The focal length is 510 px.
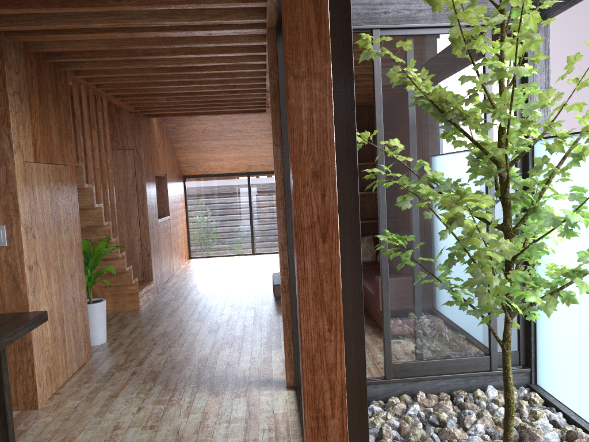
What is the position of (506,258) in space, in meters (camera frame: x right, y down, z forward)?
(0.81, 0.14, 2.03)

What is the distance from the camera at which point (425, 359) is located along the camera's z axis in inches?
135

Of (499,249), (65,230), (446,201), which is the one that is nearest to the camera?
(446,201)

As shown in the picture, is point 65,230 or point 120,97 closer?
point 65,230

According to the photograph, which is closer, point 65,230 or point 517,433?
point 517,433

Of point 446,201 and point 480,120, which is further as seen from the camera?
point 480,120

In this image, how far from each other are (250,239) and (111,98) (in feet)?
15.5

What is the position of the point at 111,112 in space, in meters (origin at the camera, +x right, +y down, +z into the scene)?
(-2.38, -1.38, 6.33)

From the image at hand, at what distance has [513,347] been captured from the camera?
3508mm

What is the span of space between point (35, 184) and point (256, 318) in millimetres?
2496

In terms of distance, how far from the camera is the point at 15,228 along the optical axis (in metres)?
3.11

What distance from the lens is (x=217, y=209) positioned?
9.52 metres

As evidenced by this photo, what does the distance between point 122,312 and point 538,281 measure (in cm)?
456

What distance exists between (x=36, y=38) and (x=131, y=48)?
1.88ft

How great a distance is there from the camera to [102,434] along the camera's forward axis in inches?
112

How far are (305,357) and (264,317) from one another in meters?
4.02

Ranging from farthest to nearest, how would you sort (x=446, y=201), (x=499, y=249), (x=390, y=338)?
(x=390, y=338), (x=499, y=249), (x=446, y=201)

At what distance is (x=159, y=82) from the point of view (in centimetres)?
476

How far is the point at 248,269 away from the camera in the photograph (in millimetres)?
8071

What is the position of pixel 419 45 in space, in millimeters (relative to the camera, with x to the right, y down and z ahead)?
(743, -1134, 3246)

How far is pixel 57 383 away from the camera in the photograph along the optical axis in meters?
3.51

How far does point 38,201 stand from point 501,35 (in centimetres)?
293

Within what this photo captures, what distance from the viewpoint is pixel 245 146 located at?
8752 mm
